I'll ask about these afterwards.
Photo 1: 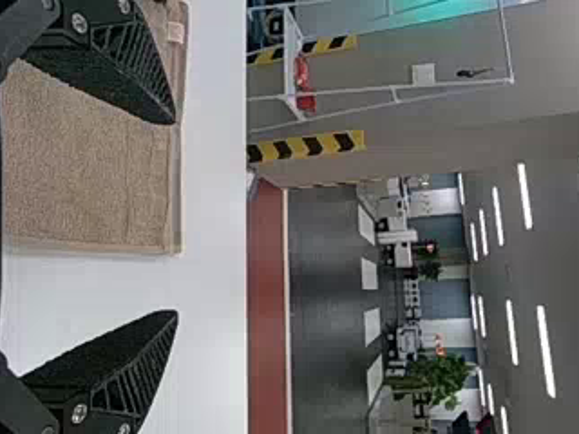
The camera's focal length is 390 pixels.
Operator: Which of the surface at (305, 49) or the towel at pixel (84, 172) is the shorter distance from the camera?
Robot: towel at pixel (84, 172)
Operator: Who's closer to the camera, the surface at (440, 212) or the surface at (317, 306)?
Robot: surface at (317, 306)
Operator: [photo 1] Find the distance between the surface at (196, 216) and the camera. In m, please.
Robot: 0.54
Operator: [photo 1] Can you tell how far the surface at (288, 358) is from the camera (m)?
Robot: 3.14
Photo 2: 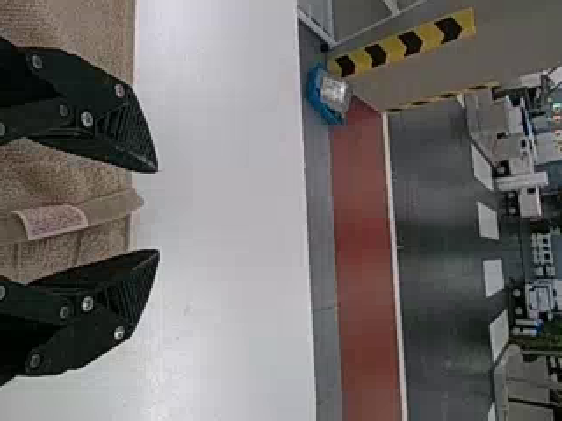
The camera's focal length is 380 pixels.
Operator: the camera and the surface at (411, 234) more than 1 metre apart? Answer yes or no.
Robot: yes
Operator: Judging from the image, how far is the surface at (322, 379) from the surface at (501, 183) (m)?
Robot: 7.67
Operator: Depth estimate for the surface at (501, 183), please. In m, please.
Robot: 7.91
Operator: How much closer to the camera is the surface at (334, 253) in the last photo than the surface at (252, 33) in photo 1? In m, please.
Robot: 0.45
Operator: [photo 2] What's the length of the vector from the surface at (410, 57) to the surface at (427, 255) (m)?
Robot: 2.09
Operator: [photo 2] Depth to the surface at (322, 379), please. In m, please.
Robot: 1.83
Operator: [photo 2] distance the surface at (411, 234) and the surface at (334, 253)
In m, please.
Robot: 1.37
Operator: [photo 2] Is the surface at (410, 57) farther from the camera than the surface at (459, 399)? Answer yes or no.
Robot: no
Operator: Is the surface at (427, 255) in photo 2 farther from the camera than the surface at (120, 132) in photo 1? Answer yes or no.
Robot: yes
